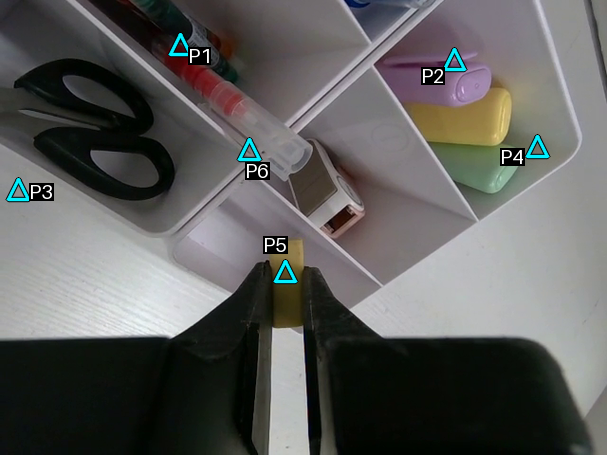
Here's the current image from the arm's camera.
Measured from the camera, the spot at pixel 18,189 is 18 cm away.
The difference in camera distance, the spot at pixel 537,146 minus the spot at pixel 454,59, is 3 cm.
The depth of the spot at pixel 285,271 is 14 cm.
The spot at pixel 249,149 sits 13 cm from the camera.
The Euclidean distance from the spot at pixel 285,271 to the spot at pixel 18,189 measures 14 cm.
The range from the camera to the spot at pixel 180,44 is 14 cm.
